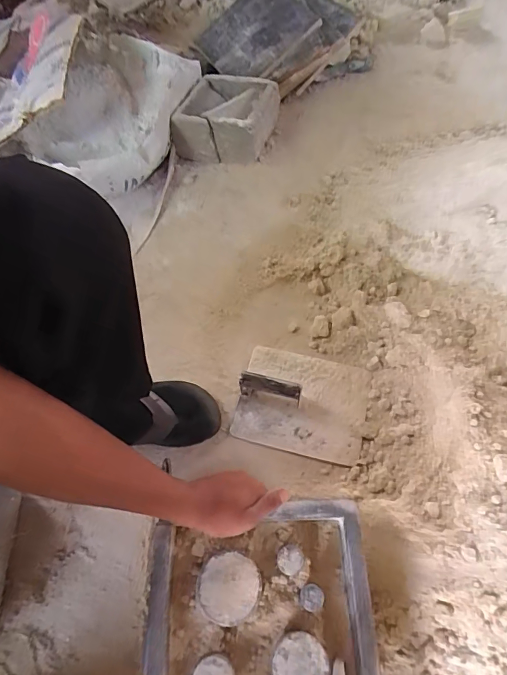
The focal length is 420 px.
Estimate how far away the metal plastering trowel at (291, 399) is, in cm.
66.8
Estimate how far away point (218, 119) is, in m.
0.930
